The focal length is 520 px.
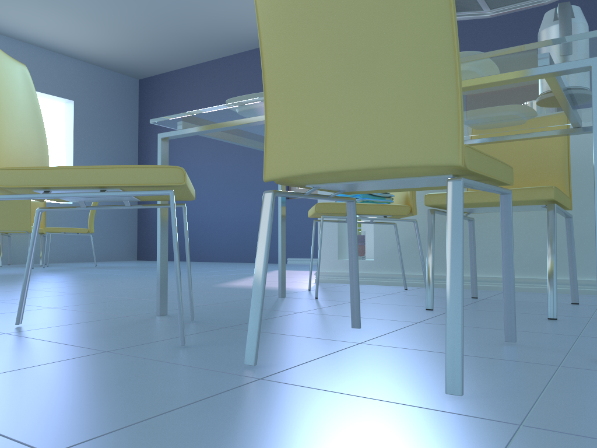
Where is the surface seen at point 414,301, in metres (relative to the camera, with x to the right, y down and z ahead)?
(0.43, 0.29, 1.92)

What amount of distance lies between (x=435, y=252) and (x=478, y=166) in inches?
68.7

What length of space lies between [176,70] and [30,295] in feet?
16.8

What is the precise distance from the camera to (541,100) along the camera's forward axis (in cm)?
132

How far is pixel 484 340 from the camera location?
114cm

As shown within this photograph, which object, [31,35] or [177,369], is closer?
[177,369]

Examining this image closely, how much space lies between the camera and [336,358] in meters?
0.97

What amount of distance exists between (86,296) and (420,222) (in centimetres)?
159

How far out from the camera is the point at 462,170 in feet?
2.69

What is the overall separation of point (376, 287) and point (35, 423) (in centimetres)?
204

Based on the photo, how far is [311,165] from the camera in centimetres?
88

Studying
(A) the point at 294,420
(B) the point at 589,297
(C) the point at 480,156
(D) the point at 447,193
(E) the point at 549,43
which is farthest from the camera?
(B) the point at 589,297

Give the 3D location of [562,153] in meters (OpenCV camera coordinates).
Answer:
(0.92, -0.24, 1.80)

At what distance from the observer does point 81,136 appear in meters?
6.40

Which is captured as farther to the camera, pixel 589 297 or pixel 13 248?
pixel 13 248

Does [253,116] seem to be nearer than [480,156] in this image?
No

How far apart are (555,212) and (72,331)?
1343mm

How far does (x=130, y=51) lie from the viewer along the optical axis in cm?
611

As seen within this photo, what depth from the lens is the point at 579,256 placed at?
220 centimetres

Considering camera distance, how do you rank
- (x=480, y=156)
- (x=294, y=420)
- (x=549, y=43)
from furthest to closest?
(x=549, y=43) > (x=480, y=156) > (x=294, y=420)

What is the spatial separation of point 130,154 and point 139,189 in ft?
20.5

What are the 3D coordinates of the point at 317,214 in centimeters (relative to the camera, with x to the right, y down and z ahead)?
(8, -4, 214)

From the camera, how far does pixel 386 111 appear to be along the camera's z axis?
82 centimetres
